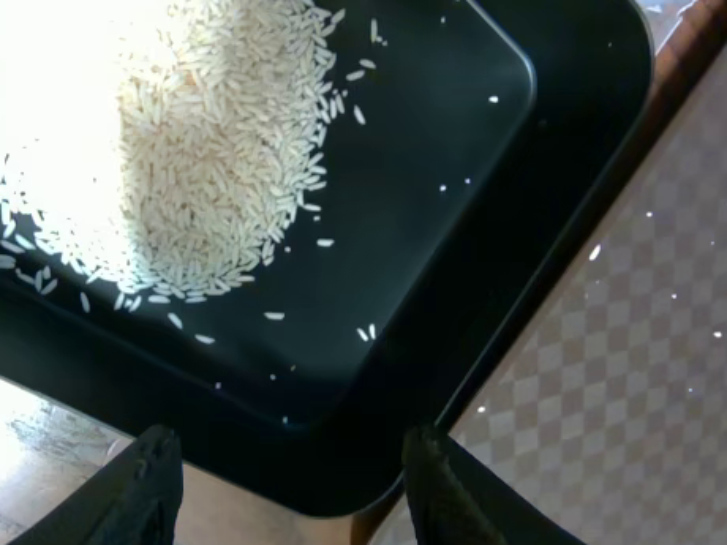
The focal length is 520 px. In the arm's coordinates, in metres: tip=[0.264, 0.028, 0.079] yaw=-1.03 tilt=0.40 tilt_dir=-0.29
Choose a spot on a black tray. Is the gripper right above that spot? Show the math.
Black tray: pixel (436, 270)
Spot straight below the gripper: (209, 319)
Error right in the picture: about 0.086 m
Error up in the picture: about 0.014 m
Picture right, in the arm's axes = (cos(yaw), sin(yaw)) = (cos(-1.03), sin(-1.03)) = (0.515, -0.857)
Picture up, in the arm's axes = (-sin(yaw), cos(yaw)) = (0.857, 0.515)
Move = error right * picture right + error up * picture up = 0.086 * (0.515, -0.857) + 0.014 * (0.857, 0.515) = (0.056, -0.066) m
Target = tip + move = (0.264, 0.028) + (0.056, -0.066) = (0.320, -0.038) m
Length of the move = sqrt(0.056^2 + (-0.066)^2) = 0.087 m
Lined up (within 0.02 m)? 0.087 >= 0.02, so no
